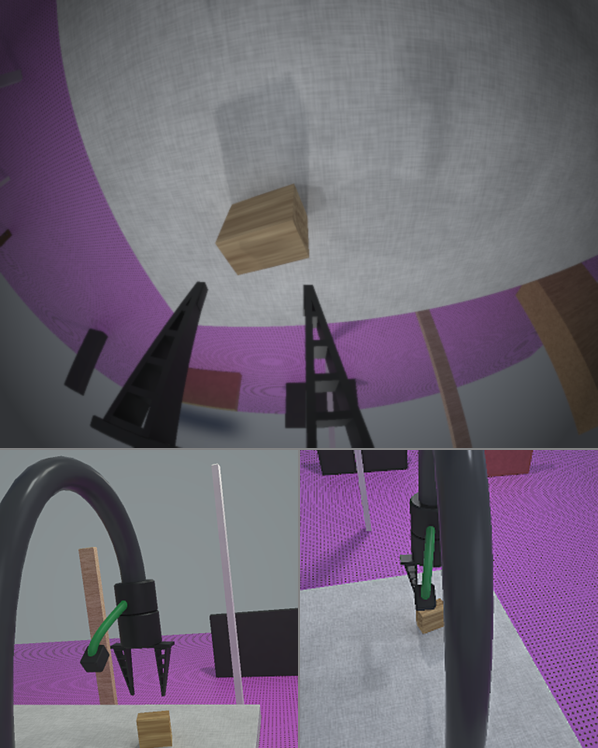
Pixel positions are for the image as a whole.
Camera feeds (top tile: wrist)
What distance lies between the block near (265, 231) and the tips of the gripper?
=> 0.041 metres
